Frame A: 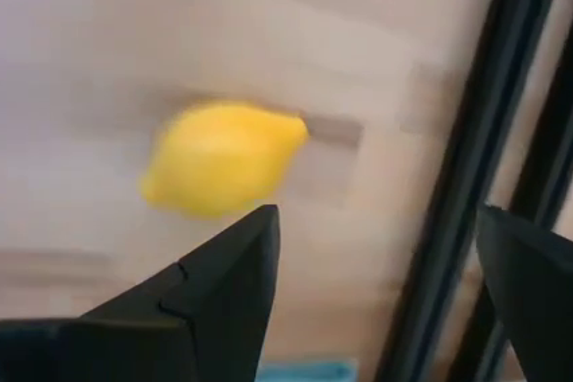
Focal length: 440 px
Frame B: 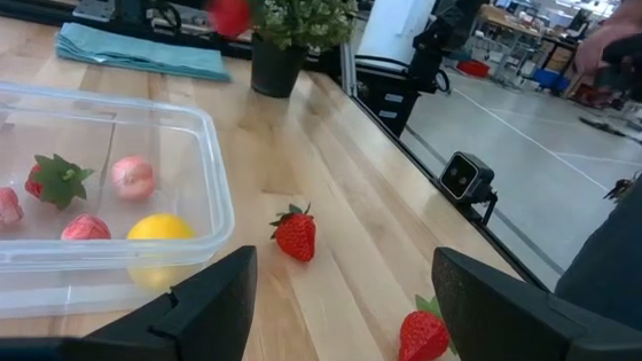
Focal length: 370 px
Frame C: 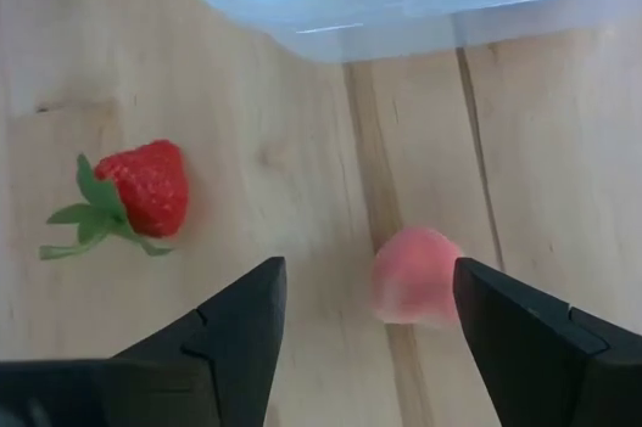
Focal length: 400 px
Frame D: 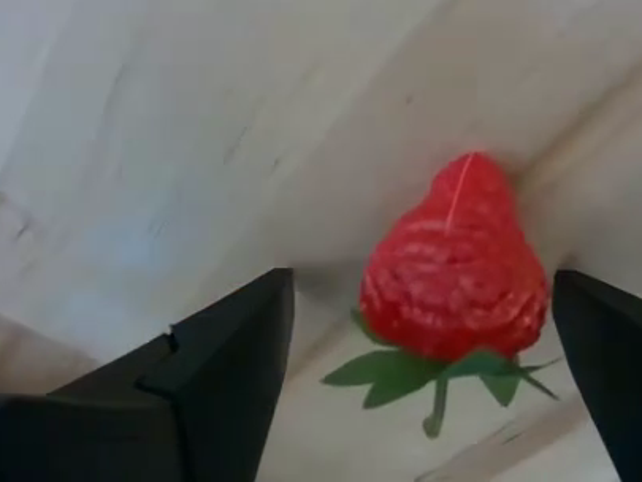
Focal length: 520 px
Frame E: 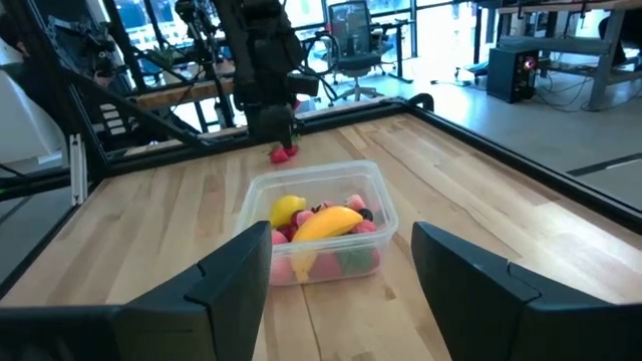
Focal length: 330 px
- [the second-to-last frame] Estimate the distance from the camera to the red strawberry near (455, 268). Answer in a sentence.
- The estimated depth of the red strawberry near (455, 268) from the camera is 8.1cm.
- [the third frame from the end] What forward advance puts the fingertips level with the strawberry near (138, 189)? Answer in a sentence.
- The approach-axis offset between the TCP and the strawberry near (138, 189) is 2.3cm.
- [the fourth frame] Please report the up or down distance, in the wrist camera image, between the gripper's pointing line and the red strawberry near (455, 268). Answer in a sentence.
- Looking through the wrist camera, the vertical separation between the gripper's forward line and the red strawberry near (455, 268) is 1.8cm up.
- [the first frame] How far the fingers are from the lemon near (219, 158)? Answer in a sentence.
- The Euclidean distance from the gripper fingertips to the lemon near (219, 158) is 7.4cm.
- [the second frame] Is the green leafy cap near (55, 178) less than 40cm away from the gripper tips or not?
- yes
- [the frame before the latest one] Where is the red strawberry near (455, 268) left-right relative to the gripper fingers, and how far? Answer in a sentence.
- The TCP must translate sideways to align with the red strawberry near (455, 268), by 0.2cm right.
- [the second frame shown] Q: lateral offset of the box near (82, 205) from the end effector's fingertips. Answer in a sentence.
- The arm's lateral step to align the jaws with the box near (82, 205) is 18.6cm left.
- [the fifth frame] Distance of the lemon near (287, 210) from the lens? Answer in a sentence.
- The depth of the lemon near (287, 210) is 41.8cm.
